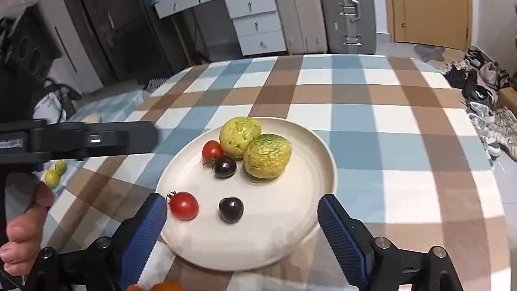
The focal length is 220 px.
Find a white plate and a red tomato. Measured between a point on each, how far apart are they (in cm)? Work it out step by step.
White plate: pixel (279, 215), depth ≈ 21.8 cm
Red tomato: pixel (184, 207), depth ≈ 22.6 cm
Difference across the image ≈ 10.0 cm
Depth difference = 22.6 - 21.8 = 0.8 cm
Distance = √(difference across the image² + depth difference²) = √(10.0² + 0.8²) = 10.0 cm
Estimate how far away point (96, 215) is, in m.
0.287
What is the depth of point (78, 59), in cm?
248.8
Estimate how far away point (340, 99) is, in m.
0.343
